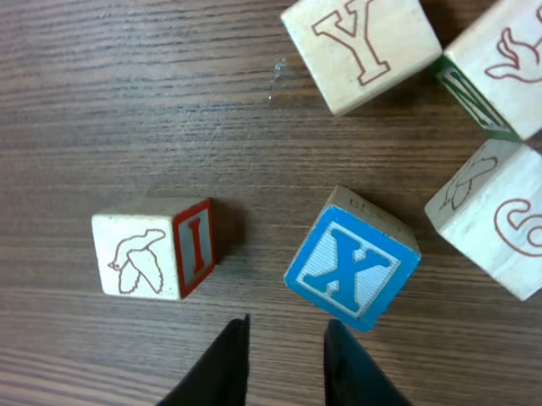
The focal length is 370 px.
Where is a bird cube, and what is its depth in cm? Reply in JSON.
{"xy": [149, 257], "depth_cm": 11.9}
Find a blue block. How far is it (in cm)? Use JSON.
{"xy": [364, 231], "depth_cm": 10.2}
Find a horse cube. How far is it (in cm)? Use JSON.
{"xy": [533, 56], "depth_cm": 8.3}
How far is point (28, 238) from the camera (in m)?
0.168
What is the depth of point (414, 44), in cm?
8.9
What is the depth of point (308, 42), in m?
0.094
